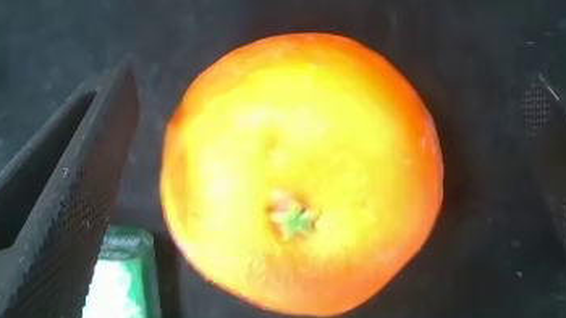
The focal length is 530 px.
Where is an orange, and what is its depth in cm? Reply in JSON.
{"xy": [303, 155], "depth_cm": 11.5}
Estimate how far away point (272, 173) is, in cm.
11.6
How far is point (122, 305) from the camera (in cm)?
17.4
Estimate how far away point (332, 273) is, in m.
0.12
